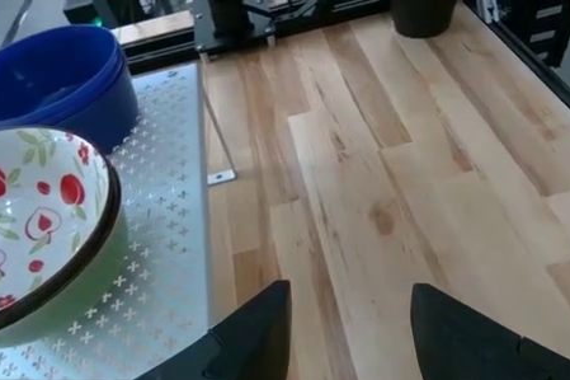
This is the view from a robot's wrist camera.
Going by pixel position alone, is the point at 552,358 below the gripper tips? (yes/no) yes
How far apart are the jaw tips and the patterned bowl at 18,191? 9.1 inches
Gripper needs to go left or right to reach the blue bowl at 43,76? left
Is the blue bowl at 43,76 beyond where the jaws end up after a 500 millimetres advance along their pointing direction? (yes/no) no
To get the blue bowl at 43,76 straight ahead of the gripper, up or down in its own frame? up
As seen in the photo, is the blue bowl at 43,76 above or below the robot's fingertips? above
